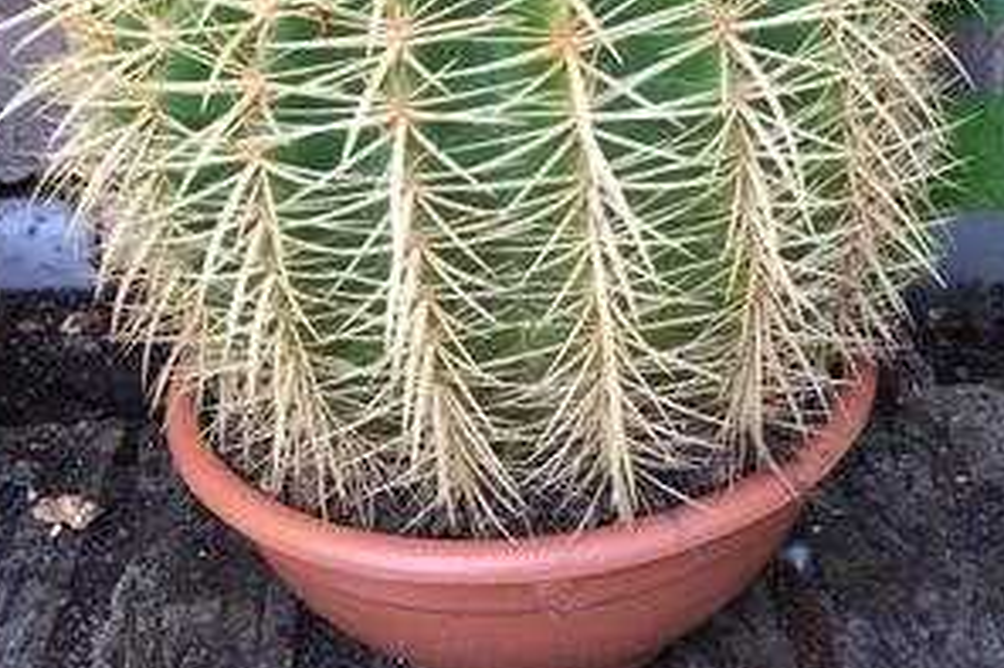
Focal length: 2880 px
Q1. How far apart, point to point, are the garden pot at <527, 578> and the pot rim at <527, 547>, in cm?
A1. 1.3 centimeters

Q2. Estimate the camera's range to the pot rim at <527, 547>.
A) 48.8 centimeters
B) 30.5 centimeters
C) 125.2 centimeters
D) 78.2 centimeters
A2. C

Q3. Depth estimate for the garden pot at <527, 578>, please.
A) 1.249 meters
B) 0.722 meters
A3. A

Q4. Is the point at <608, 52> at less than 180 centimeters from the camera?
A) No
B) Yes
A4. B

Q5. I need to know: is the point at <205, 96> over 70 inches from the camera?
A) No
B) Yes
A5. A

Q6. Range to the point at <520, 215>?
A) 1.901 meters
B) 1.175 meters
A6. B

